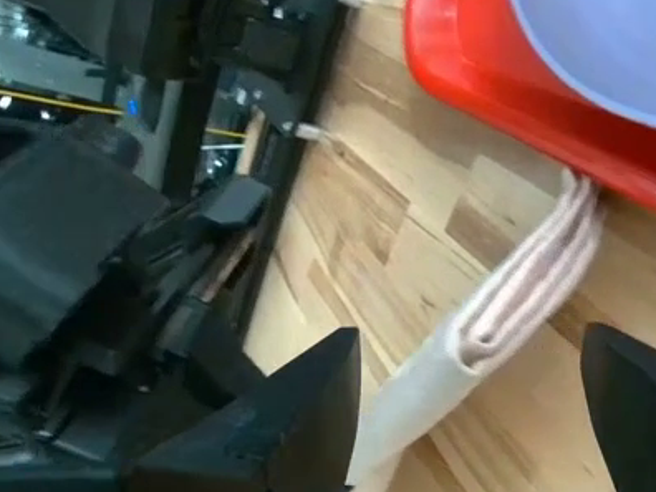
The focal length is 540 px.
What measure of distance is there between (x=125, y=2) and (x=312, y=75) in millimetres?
133

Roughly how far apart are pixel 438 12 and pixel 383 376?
8.09 inches

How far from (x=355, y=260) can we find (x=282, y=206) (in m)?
0.150

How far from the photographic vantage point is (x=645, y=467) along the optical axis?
7.2 cm

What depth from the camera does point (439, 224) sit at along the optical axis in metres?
0.279

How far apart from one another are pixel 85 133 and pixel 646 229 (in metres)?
0.175

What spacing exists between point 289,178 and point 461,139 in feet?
0.761

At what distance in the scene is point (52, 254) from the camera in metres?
0.140

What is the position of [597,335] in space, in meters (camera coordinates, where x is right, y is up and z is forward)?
(0.049, -0.016, 0.091)

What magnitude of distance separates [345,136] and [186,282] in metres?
0.228

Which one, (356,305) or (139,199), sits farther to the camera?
(356,305)

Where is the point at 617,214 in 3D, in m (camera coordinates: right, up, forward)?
(0.105, 0.012, 0.181)

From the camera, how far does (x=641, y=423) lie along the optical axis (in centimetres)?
7.3

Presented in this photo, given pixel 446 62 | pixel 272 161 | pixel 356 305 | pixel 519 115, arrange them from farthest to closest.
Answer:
pixel 272 161 > pixel 356 305 > pixel 446 62 > pixel 519 115

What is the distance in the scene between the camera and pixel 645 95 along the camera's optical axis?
146 millimetres

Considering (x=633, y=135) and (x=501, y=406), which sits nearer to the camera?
(x=633, y=135)

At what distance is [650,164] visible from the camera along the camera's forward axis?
154 millimetres

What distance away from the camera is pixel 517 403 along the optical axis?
0.211 metres

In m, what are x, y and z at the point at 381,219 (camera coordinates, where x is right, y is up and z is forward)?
(0.035, 0.016, 0.335)

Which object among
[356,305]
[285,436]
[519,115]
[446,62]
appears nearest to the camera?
[285,436]

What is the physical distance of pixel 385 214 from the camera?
0.332 meters

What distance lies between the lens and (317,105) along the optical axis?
1.469 ft

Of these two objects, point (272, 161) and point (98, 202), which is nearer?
point (98, 202)
